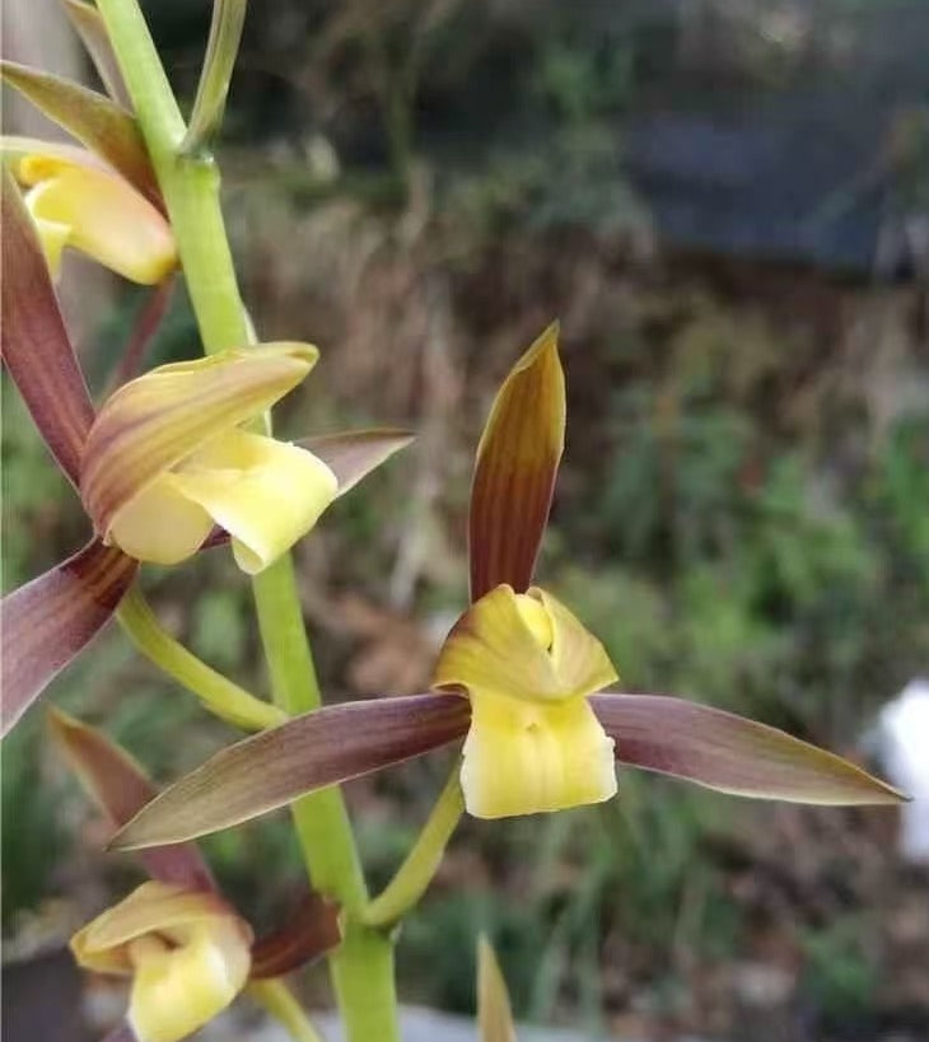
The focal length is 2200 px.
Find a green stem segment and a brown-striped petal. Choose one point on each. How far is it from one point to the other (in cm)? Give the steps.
Green stem segment: pixel (192, 668), depth ≈ 16.8 cm
Brown-striped petal: pixel (295, 764), depth ≈ 15.7 cm
Offset across the image ≈ 1.1 cm
Depth offset = 16.8 - 15.7 = 1.1 cm
Distance = √(offset across the image² + depth offset²) = √(1.1² + 1.1²) = 1.6 cm
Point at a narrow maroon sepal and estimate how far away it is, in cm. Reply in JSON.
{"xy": [298, 939], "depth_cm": 17.2}
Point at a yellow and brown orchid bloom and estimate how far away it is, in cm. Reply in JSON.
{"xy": [509, 683], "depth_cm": 15.1}
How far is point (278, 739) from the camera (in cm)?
15.7
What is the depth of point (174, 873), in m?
0.178
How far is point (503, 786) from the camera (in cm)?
15.0
